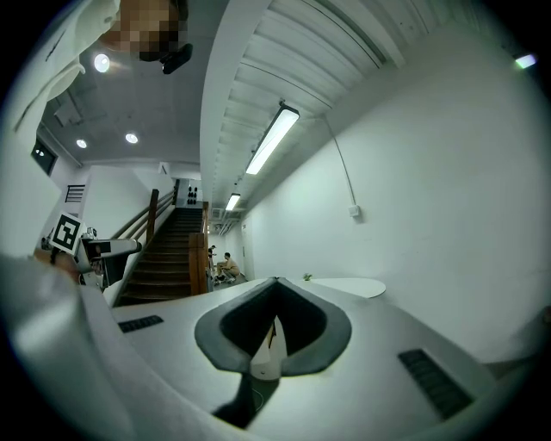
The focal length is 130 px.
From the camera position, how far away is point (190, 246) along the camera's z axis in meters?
1.168

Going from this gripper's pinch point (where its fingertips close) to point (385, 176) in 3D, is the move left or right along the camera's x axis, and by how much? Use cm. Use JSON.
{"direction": "right", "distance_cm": 85.6}

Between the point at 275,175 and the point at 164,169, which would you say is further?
the point at 164,169

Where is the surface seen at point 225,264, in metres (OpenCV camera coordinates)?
(-1.929, 1.806, 4.346)

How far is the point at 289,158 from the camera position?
2070mm

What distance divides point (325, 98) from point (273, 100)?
59.4 cm

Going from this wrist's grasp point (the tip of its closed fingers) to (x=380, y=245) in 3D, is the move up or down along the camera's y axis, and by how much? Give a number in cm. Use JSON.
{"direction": "down", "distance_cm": 19.2}

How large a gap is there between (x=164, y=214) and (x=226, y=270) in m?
2.925

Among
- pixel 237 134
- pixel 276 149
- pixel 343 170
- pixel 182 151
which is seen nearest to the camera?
pixel 343 170

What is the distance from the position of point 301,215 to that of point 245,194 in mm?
2400

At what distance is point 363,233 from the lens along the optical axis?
3.290 ft

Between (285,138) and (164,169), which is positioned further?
(164,169)

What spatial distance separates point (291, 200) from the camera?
6.599 feet

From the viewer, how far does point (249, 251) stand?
3.918 meters

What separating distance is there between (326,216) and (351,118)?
108.9 centimetres

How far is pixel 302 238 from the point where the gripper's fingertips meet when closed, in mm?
1693

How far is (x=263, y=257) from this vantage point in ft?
9.600

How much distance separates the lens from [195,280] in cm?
111.0

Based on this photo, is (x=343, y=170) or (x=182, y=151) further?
(x=182, y=151)

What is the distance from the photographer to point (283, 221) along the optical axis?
219.4 cm

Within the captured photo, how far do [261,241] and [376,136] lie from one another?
286.2cm

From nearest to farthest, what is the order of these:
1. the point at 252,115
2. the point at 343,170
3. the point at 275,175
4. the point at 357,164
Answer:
the point at 357,164 → the point at 343,170 → the point at 252,115 → the point at 275,175

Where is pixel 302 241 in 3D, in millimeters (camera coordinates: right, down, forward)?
(332, 364, 1742)

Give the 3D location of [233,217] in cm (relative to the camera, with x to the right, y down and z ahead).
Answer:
(-175.3, 9.5, 494.5)

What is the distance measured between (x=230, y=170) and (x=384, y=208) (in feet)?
8.330

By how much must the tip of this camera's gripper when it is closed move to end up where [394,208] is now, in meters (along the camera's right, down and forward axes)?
(0.880, -0.106, 0.677)

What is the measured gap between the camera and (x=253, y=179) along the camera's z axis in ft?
9.523
